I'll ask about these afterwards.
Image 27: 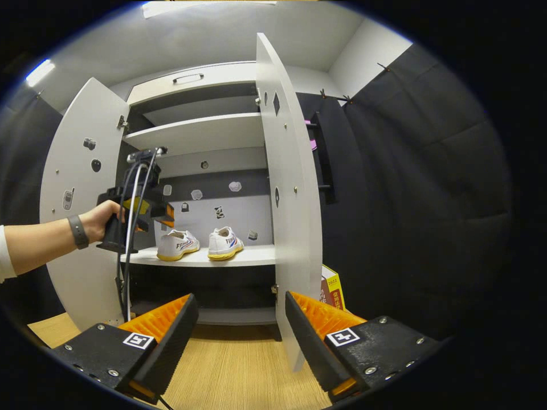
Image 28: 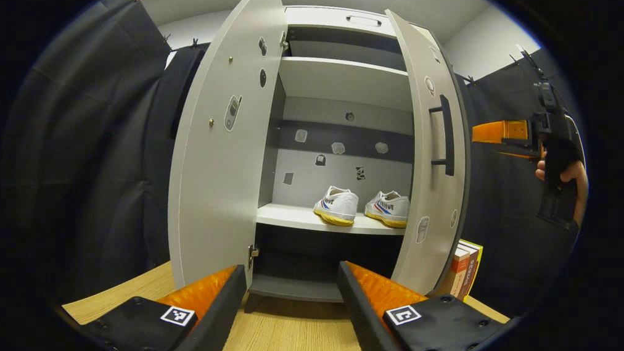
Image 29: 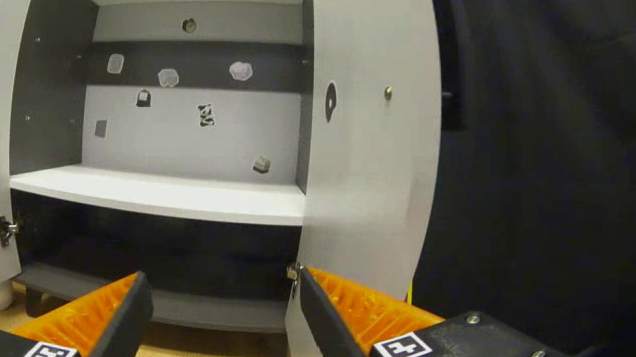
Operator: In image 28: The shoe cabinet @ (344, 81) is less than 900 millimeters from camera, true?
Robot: yes
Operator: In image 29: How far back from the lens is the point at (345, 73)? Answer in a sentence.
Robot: The point at (345, 73) lies at roughly 269 millimeters from the camera.
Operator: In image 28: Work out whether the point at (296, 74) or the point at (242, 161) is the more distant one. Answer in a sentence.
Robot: Of the point at (296, 74) and the point at (242, 161), the one sitting further away is the point at (296, 74).
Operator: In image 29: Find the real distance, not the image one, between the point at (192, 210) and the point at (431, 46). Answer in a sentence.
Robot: The point at (192, 210) and the point at (431, 46) sit about 350 millimeters from each other.
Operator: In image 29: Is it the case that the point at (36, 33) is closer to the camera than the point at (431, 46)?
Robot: no
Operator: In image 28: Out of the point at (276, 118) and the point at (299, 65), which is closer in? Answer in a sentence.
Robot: Comparing the point at (276, 118) with the point at (299, 65), the nearer to the camera is the point at (299, 65).
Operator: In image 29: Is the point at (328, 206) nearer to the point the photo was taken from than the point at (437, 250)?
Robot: yes
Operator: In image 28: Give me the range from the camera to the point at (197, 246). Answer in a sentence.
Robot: From where the picture was taken, the point at (197, 246) is about 176 millimeters away.
